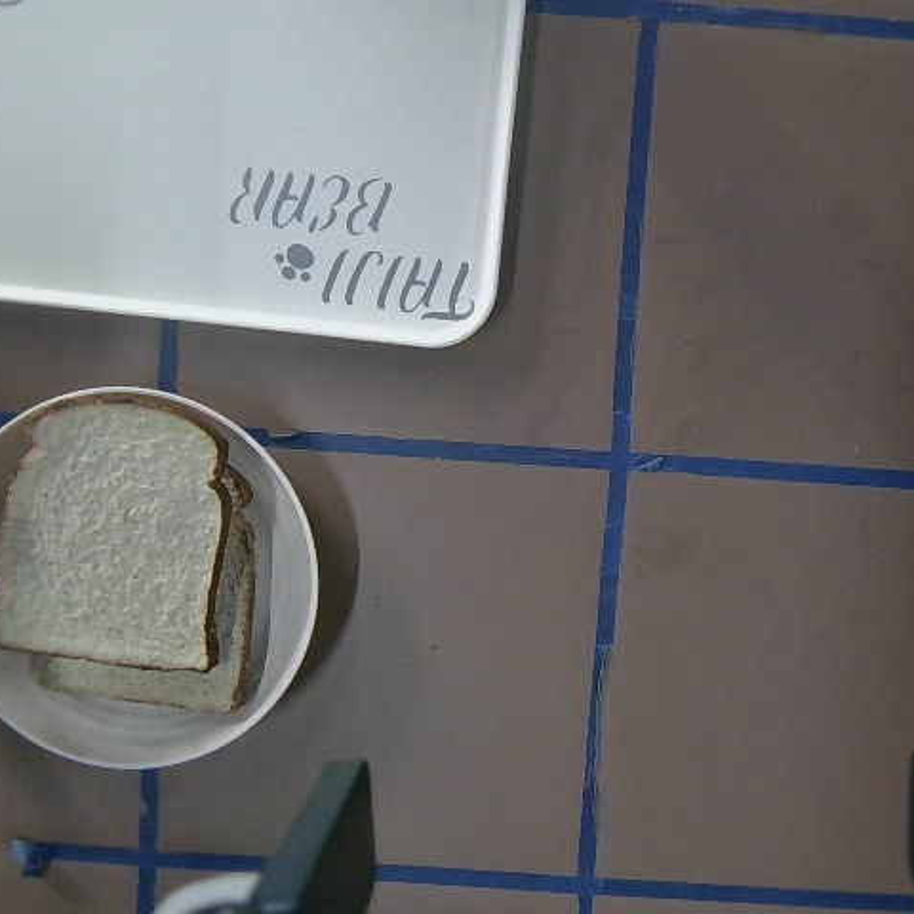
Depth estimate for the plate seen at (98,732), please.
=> ~46.8 cm
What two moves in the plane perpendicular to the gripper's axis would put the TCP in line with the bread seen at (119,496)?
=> 23.3 cm left, then 0.8 cm up
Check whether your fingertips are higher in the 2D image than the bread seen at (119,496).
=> no
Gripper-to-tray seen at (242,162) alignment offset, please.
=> 18.4 cm left, then 17.7 cm up
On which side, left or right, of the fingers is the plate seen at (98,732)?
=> left
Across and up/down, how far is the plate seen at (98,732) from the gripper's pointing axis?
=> 26.3 cm left, then 12.2 cm down
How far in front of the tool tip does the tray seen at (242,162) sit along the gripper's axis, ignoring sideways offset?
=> ~32.4 cm
